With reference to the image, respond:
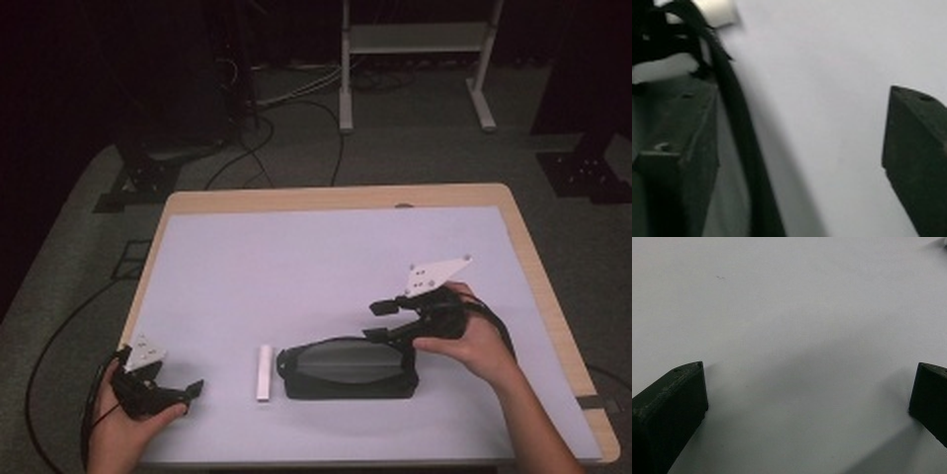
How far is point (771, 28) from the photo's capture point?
0.882 feet

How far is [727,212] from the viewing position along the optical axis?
0.643ft

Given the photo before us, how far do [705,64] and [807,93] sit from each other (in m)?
0.063

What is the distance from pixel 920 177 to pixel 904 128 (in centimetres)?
1.2

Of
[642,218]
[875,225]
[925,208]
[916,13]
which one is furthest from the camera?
[916,13]

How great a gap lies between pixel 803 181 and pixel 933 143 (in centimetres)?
13.0

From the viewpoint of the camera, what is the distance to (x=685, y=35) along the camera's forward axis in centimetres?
21.5

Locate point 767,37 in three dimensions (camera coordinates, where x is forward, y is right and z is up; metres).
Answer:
(0.264, -0.015, 0.055)

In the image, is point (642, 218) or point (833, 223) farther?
point (833, 223)

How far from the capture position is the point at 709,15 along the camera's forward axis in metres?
0.259

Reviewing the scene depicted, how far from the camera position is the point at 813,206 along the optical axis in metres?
0.199

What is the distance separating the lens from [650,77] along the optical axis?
0.240 metres

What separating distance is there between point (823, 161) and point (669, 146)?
146 mm

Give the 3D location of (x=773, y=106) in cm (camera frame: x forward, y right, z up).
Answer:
(23.2, -1.0, 0.7)

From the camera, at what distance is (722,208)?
0.197 meters

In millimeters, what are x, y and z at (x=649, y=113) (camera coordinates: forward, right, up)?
(227, -82, 3)

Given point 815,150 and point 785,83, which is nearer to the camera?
point 815,150

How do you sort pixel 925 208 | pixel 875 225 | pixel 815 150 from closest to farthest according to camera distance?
pixel 925 208
pixel 875 225
pixel 815 150

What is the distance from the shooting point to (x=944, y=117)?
0.086m

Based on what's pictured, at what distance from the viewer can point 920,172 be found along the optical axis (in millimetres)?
87

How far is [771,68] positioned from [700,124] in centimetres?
17.0

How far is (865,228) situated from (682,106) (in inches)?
5.17

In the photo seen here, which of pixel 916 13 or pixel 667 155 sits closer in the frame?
pixel 667 155
